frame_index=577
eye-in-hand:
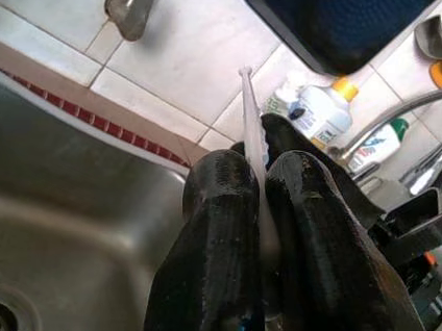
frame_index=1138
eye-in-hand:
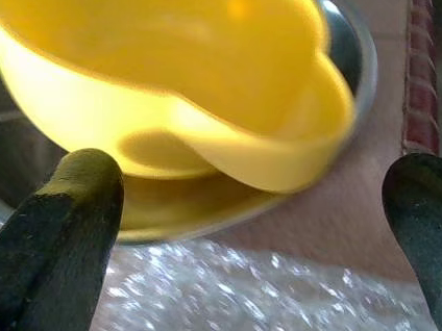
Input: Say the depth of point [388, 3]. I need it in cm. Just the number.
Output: 22.9
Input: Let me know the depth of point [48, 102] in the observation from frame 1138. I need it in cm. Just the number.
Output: 12.2
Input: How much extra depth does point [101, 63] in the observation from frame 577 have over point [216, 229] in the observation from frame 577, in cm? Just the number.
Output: 44.5
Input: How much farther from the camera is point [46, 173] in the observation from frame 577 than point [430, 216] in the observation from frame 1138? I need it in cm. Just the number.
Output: 39.7
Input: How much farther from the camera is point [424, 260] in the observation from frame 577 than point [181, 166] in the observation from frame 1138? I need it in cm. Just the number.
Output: 4.6
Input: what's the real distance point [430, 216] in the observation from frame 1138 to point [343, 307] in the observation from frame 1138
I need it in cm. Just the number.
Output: 4.4
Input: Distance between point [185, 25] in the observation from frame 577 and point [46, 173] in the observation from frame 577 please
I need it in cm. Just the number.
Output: 24.4
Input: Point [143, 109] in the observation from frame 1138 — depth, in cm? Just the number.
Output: 11.5
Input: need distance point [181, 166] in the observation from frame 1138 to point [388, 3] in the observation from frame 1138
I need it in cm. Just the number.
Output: 17.2
